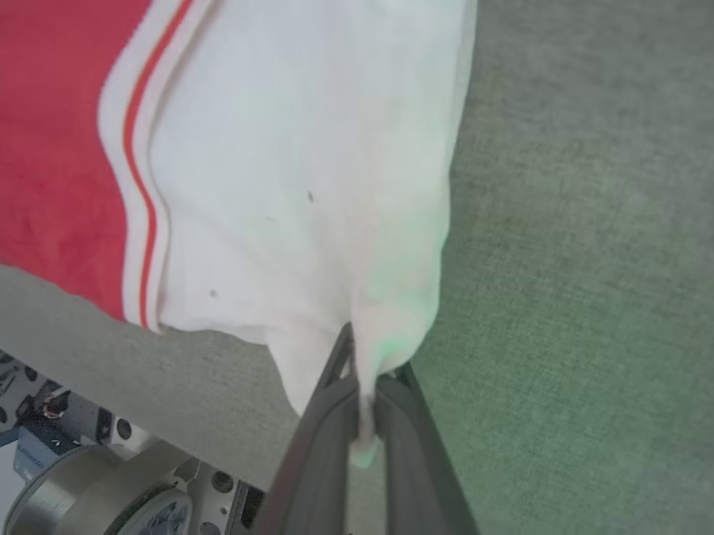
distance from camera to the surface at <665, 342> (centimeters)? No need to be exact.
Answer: 10 cm or so.
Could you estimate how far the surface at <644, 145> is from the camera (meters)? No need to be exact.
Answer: The camera is 0.10 m from the surface at <644, 145>.
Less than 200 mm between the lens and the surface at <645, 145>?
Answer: Yes
